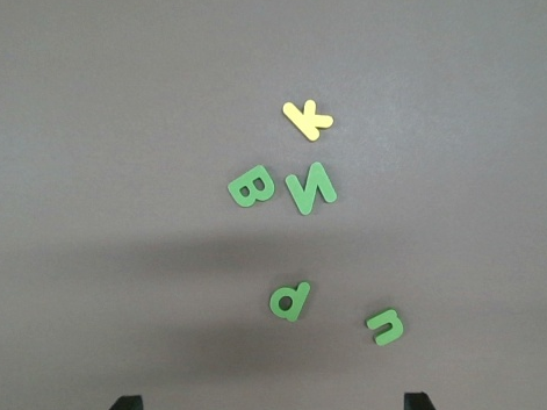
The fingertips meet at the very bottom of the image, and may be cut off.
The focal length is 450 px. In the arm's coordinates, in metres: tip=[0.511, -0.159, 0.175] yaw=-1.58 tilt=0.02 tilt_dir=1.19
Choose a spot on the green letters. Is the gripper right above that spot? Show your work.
Green letters: pixel (300, 299)
Where the gripper would land: (292, 291)
Offset right in the picture ~ 0.006 m
Offset up in the picture ~ -0.005 m
Picture right, in the arm's axes = (cos(yaw), sin(yaw)) = (cos(-1.58), sin(-1.58)) = (-0.009, -1.000)
Picture up, in the arm's axes = (-sin(yaw), cos(yaw)) = (1.000, -0.009)
Move = offset right * picture right + offset up * picture up = 0.006 * (-0.009, -1.000) + (-0.005) * (1.000, -0.009) = (-0.005, -0.006) m
Goal = tip + move = (0.511, -0.159) + (-0.005, -0.006) = (0.506, -0.165) m
Length of the move = sqrt((-0.005)**2 + (-0.006)**2) = 0.008 m
Lined up (within 0.02 m)? 0.008 < 0.02, so yes
